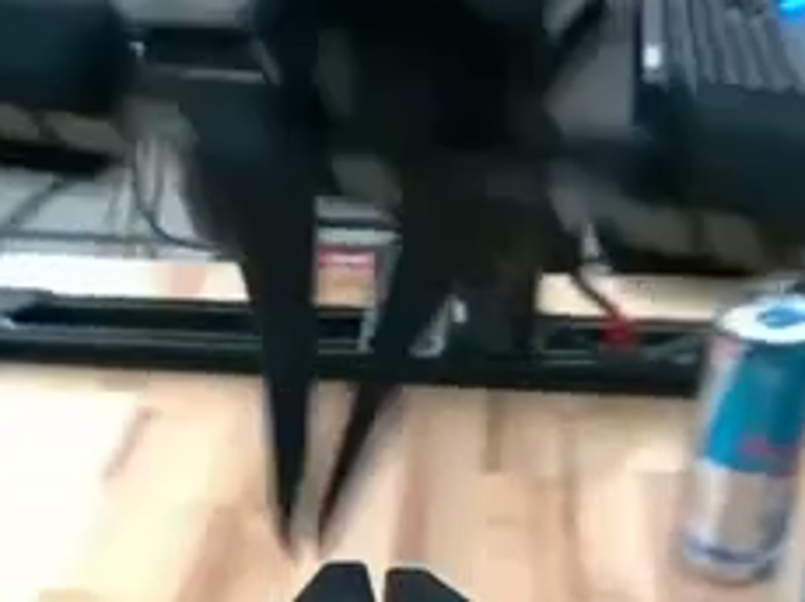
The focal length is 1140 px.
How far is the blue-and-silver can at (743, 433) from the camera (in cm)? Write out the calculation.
Physical size ≈ 4.6 cm
Endpoints: (697, 424), (799, 445)
Size in pixels = √((799 - 697)² + (445 - 424)²) = 104 px
Depth = focal length · physical size / size in pixels = 1140 · 4.6 / 104 = 50.4 cm
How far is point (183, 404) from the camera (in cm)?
73.2
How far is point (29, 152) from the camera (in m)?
0.247
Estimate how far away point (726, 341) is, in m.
0.511
